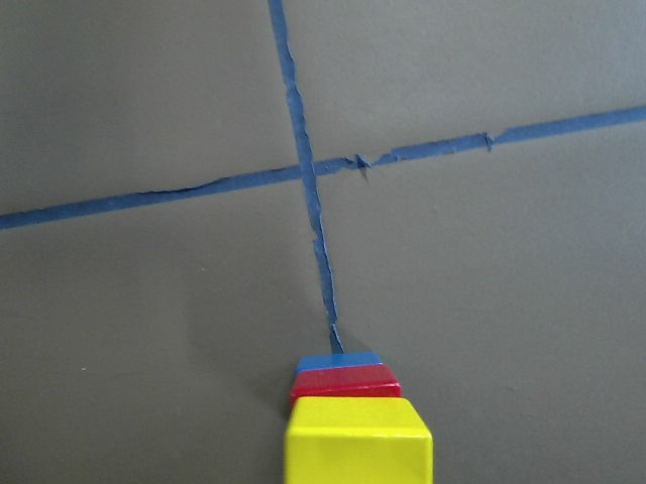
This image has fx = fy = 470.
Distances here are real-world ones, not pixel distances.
Please compute the straight-line distance between the spot at column 550, row 443 and the spot at column 623, row 211. Roughly is fine. Spell it out. one hundred sixty-three millimetres
How far away does the spot at column 316, row 128 sit from the point where this was shot? Roughly is fine. Spell it out. three hundred twenty-one millimetres
how far is it the spot at column 316, row 128 to the spot at column 351, row 286
Roughly is fine. Spell it out. one hundred eleven millimetres
Let me know whether the spot at column 550, row 443 is farther from the camera than 190 millimetres. yes
